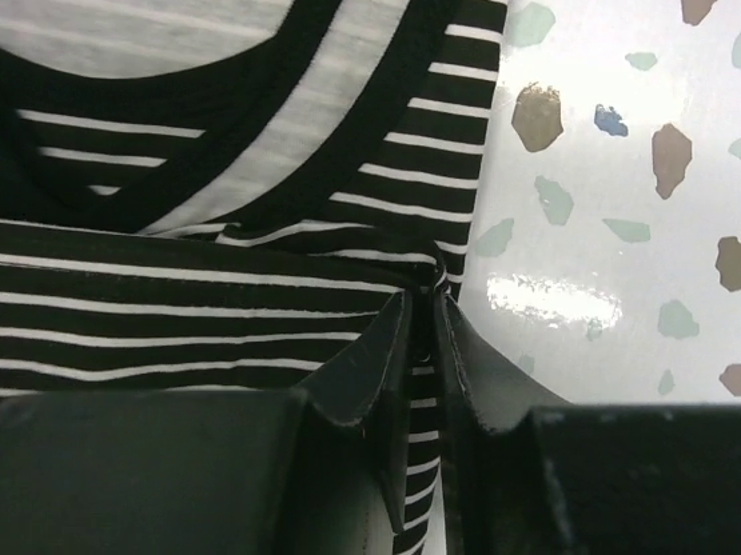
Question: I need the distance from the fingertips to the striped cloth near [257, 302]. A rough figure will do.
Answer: 46 mm.

